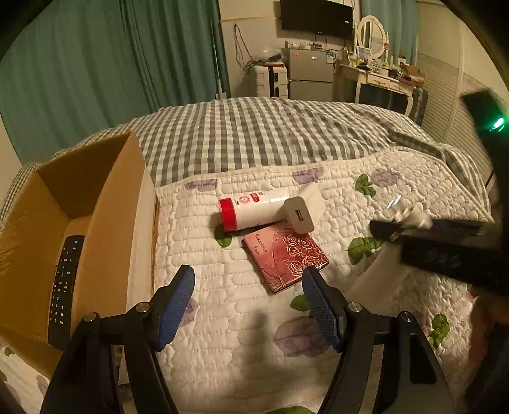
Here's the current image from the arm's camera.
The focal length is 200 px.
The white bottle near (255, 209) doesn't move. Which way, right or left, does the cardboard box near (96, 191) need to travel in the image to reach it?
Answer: Right
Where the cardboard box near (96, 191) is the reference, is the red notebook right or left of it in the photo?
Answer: Right
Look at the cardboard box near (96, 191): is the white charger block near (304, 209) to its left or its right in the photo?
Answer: Right
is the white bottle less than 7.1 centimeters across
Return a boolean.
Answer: True
